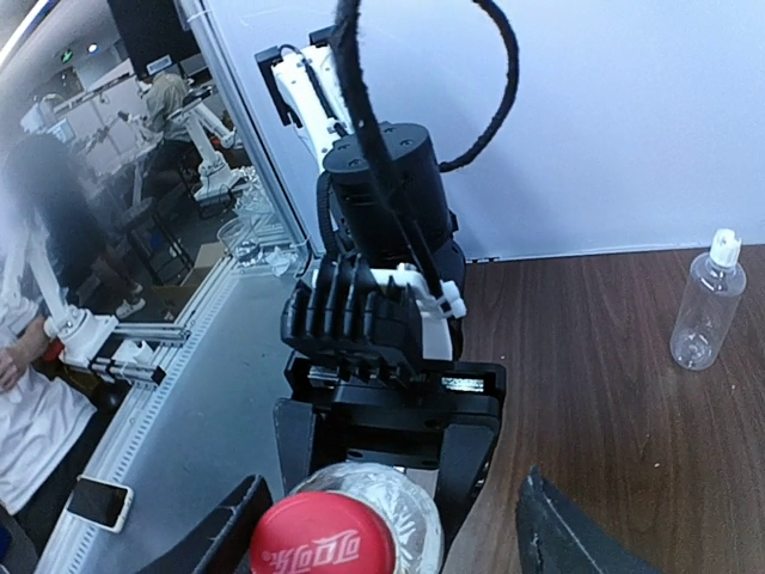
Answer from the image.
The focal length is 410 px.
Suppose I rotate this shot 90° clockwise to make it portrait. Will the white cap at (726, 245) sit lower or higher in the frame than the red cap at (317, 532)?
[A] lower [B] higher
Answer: A
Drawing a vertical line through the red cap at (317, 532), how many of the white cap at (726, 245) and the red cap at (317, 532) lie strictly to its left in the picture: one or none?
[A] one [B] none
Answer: B
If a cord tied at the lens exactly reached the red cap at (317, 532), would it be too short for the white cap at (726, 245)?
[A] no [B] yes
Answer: B
